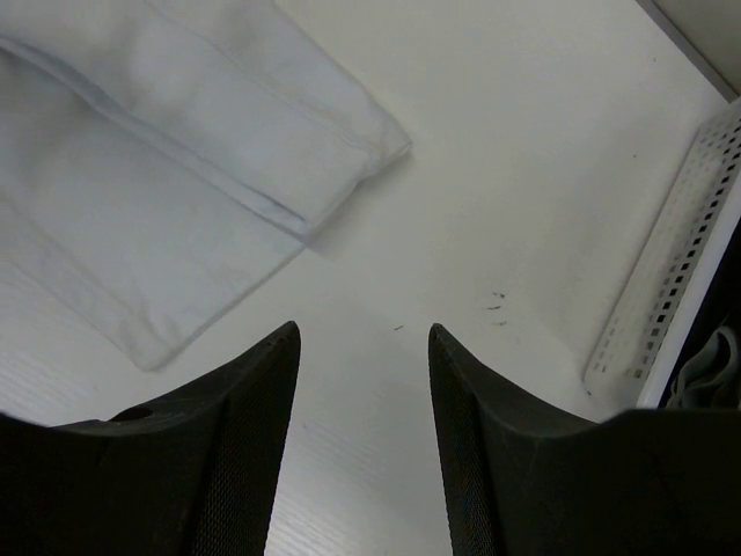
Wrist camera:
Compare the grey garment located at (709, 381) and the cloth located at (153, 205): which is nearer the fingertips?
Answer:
the cloth
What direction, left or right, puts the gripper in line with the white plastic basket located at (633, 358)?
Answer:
right
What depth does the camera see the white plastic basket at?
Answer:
about 12.5 in
